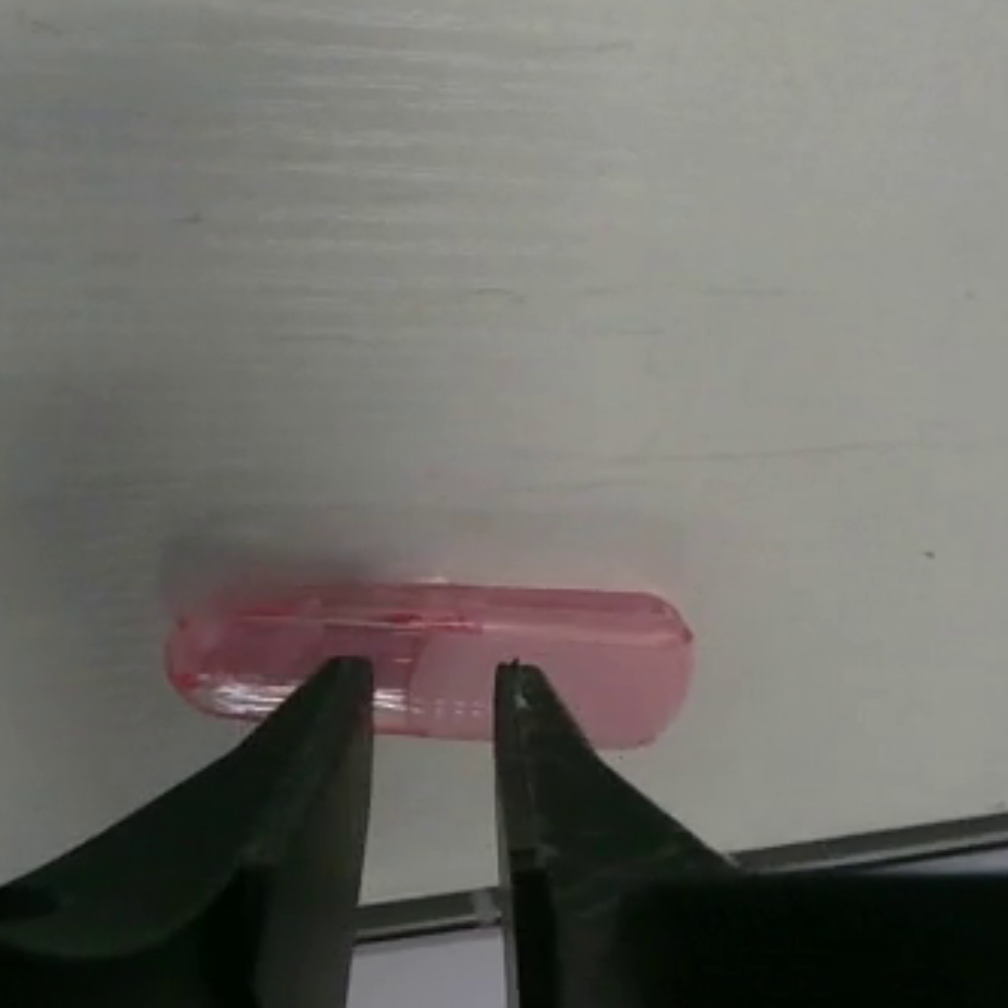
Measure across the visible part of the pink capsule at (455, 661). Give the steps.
True size ≈ 8.6 cm
Edges: (168, 649), (690, 672)
Apparent size = √((690 - 168)² + (672 - 649)²) = 523 px
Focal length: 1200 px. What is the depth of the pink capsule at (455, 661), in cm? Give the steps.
Depth = focal length · true size / apparent size = 1200 · 8.6 / 523 = 19.7 cm
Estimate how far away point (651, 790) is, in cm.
9.9
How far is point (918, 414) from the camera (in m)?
0.199
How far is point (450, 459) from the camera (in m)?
0.182
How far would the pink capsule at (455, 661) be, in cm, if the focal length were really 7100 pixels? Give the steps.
Depth = focal length · true size / apparent size = 7100 · 8.6 / 523 = 116.7 cm
